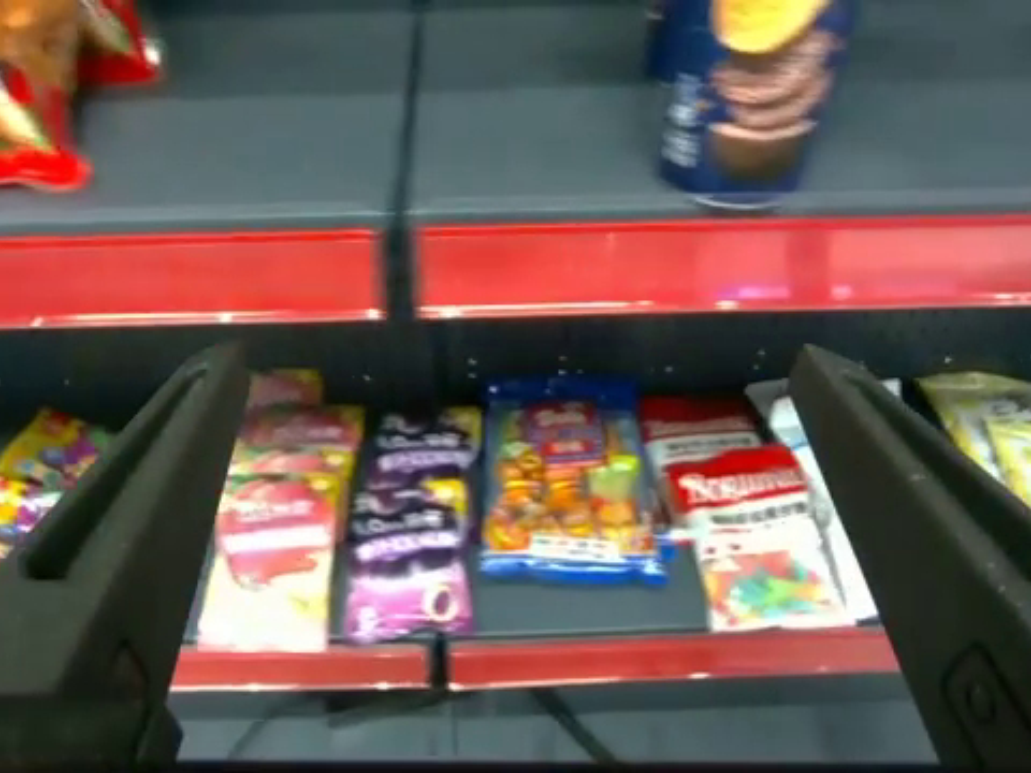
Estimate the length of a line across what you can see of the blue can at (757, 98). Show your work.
Actual span ≈ 6.0 cm
Endpoints: (672, 84), (821, 109)
Apparent span = √((821 - 672)² + (109 - 84)²) = 151 px
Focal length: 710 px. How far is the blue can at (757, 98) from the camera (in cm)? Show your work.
Distance = focal length · actual span / apparent span = 710 · 6.0 / 151 = 28.2 cm
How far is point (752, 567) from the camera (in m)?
0.63
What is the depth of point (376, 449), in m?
0.74
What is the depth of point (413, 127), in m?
0.38
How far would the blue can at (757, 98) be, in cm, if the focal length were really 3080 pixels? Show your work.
Distance = focal length · actual span / apparent span = 3080 · 6.0 / 151 = 122.4 cm
